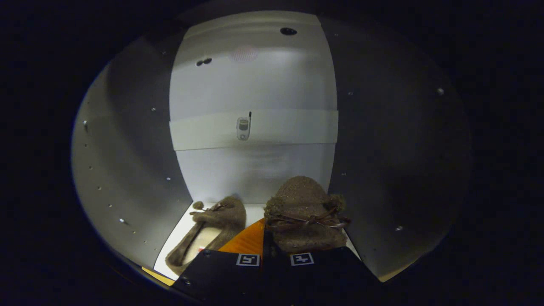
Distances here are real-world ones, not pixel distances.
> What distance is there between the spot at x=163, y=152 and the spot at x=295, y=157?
0.270 meters
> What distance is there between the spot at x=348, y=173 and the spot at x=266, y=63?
0.270 meters
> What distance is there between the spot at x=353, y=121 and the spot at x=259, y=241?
0.223 meters
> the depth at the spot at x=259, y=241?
0.091 meters
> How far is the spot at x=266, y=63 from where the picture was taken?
0.196 meters
